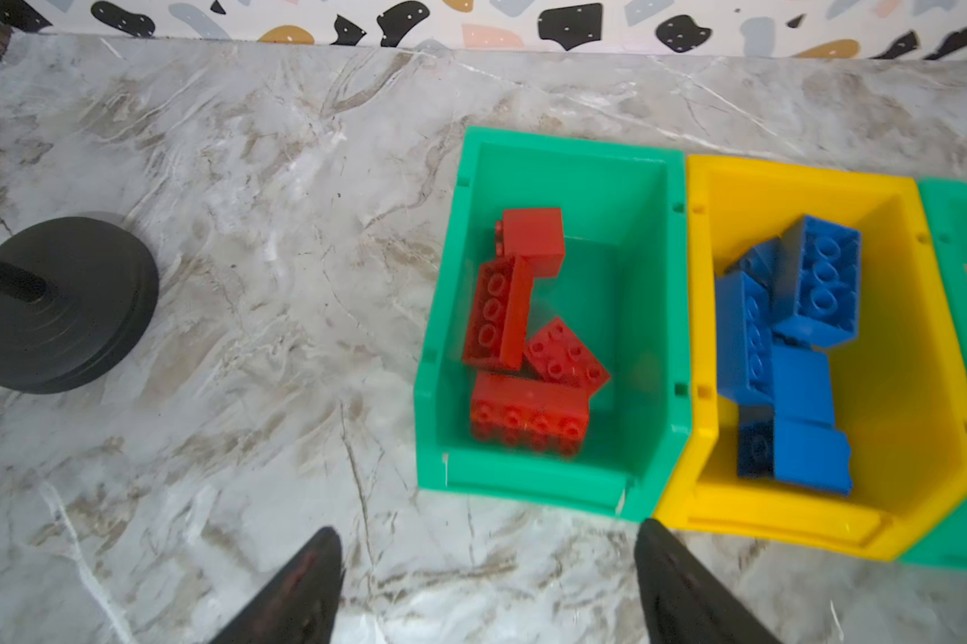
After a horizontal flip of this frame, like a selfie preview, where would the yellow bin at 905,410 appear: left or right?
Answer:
left
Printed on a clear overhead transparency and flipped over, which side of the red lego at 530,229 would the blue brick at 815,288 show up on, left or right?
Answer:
left
